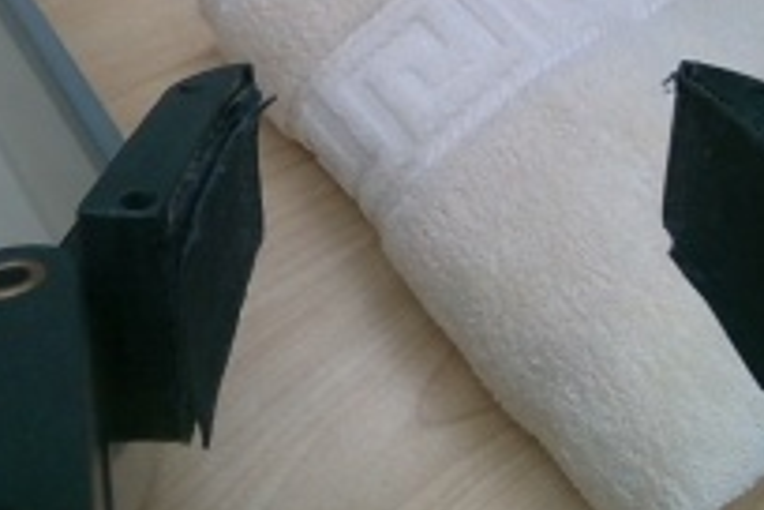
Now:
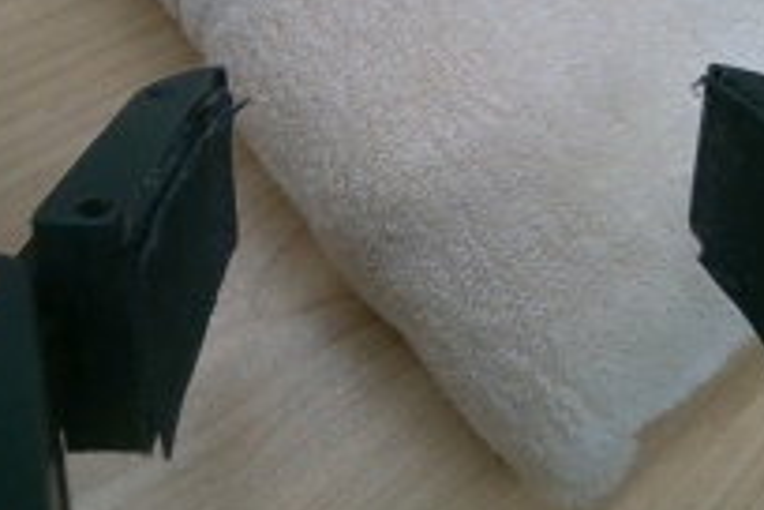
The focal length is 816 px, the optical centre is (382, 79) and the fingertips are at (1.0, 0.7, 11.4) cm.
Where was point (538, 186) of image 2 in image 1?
[641, 333]
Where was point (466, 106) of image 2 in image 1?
[584, 275]
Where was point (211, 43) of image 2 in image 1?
[388, 222]
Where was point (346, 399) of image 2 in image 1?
[492, 490]
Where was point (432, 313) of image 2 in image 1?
[568, 424]
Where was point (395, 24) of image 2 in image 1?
[529, 213]
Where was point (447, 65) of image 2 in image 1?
[569, 244]
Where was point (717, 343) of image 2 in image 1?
out of view
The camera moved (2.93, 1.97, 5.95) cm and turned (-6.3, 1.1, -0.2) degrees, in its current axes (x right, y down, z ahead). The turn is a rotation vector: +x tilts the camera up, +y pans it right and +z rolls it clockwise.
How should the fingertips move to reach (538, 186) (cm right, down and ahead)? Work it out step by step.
Match in image 1: (641, 333)
Lens distortion: small
With the camera's turn undone = (641, 333) rotated by (6.3, -1.1, 0.2) degrees = (616, 237)
Parallax in x = 616 - 538 = 78 px
Pixels from centre = 616 - 382 = 234 px
Depth = (focal length * move right - pixels from centre * move ahead) / parallax = (816 * 2.93 - 234 * 5.95) / 78 = (2390.88 - 1392.3) / 78 = 998.58 / 78 = 12.8 cm
Right of the camera = (x - centre x) * depth / focal length = (538 - 382) * 12.8 / 816 = 2.4 cm
Down from the camera = (y - centre y) * depth / focal length = (186 - 79) * 12.8 / 816 = 1.7 cm
Offset = (right, down, depth) - fingertips = (2.4, 1.7, 12.8) - (1.0, 0.7, 11.4) = (1.4, 1.0, 1.4) cm
Would closing now pinch that exact spot? maybe
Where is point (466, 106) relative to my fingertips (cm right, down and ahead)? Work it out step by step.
Match in image 1: (584, 275)
Lens distortion: small
With the camera's turn undone = (584, 275) rotated by (6.3, -1.1, 0.2) degrees = (563, 182)
Parallax in x = 563 - 466 = 97 px
Pixels from centre = 563 - 382 = 181 px
Depth = (focal length * move right - pixels from centre * move ahead) / parallax = (816 * 2.93 - 181 * 5.95) / 97 = (2390.88 - 1076.95) / 97 = 1313.93 / 97 = 13.5 cm
Right of the camera = (x - centre x) * depth / focal length = (466 - 382) * 13.5 / 816 = 1.4 cm
Down from the camera = (y - centre y) * depth / focal length = (106 - 79) * 13.5 / 816 = 0.4 cm
Offset = (right, down, depth) - fingertips = (1.4, 0.4, 13.5) - (1.0, 0.7, 11.4) = (0.4, -0.3, 2.1) cm
Would closing now pinch that exact spot? no
